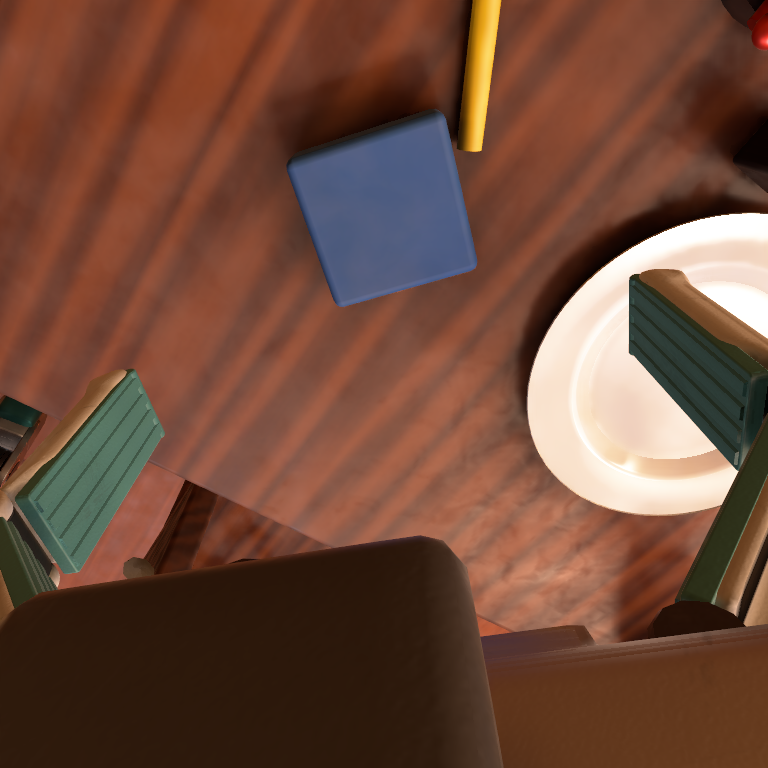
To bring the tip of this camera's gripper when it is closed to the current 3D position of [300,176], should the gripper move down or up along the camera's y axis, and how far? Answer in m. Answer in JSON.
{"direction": "up", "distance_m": 0.118}

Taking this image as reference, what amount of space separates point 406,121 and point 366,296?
0.360 feet

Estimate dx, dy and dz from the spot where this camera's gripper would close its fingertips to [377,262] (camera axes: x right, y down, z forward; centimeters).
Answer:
(-0.3, -7.1, 20.4)

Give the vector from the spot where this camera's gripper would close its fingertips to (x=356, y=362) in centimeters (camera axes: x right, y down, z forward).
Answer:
(-2.0, -0.9, 27.9)

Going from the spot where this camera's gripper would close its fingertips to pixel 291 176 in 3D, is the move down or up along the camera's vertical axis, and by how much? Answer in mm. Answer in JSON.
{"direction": "up", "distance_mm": 118}

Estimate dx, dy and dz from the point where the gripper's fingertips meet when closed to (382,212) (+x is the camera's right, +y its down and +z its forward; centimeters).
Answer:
(0.0, -9.9, 18.8)

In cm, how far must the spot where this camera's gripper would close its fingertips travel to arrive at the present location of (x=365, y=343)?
27.2

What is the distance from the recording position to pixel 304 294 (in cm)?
42.4

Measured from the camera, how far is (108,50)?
0.348 metres

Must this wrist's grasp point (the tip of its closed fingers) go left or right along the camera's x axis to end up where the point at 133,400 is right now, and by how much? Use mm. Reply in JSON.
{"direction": "left", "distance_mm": 72}

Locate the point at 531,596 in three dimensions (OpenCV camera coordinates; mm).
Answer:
(148, 213, 581)

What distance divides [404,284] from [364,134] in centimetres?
9.5

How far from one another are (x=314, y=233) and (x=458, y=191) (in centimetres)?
9.3

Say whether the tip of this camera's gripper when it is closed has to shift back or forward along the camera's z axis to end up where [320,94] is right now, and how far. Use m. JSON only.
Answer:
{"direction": "forward", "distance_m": 0.187}

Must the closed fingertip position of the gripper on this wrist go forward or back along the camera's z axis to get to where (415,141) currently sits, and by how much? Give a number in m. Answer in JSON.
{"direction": "forward", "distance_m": 0.168}

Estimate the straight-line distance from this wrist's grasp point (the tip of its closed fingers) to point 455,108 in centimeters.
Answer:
25.7

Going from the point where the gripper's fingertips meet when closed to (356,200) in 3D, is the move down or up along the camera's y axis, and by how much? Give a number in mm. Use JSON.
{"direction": "up", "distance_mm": 106}

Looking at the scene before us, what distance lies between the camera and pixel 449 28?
1.126ft

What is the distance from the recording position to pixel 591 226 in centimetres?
40.1

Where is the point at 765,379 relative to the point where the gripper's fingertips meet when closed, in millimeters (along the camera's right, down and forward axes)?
(73, 7, -63)
